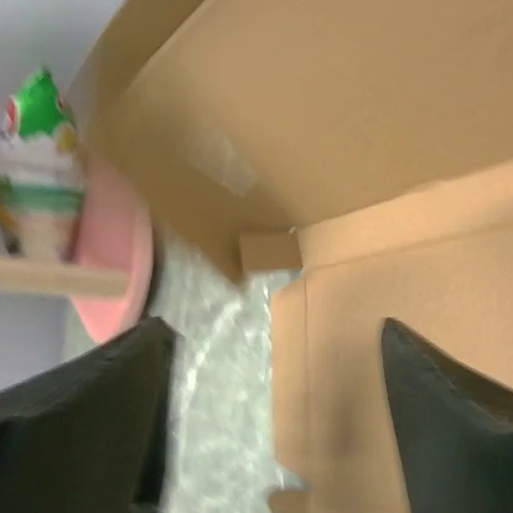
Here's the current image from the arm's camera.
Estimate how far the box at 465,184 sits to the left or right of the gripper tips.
Roughly 9.1 cm right for the box at 465,184.
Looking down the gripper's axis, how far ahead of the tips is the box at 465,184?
10.4 cm or so.
